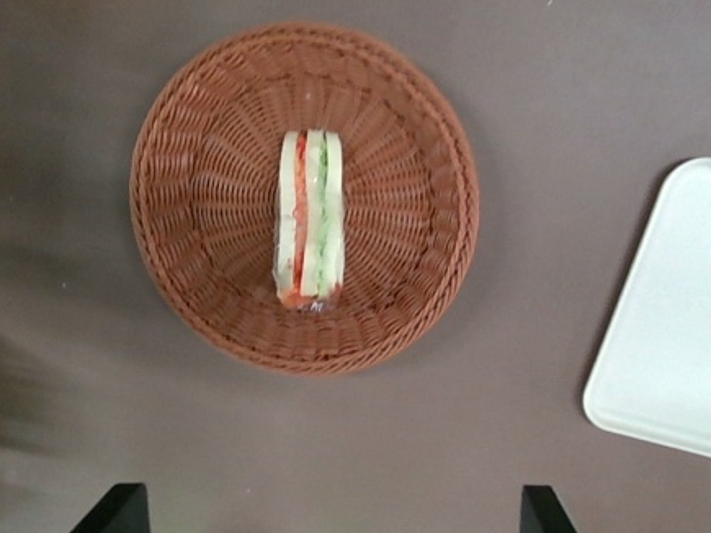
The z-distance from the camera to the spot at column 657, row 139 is 53.6 cm.
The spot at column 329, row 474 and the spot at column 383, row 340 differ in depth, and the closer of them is the spot at column 383, row 340.
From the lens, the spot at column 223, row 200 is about 58.2 cm away.
